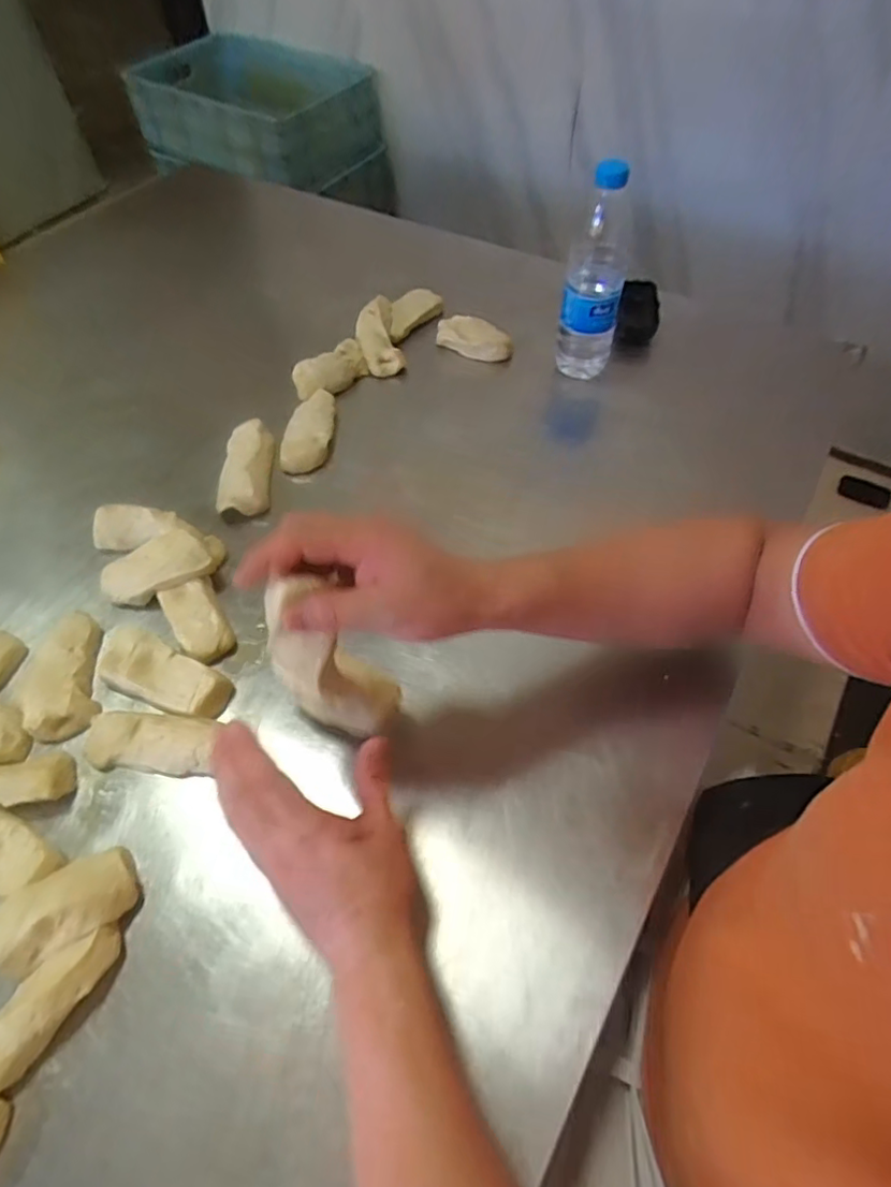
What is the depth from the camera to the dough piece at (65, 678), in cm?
58.2
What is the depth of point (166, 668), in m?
0.562
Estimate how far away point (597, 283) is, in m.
0.657
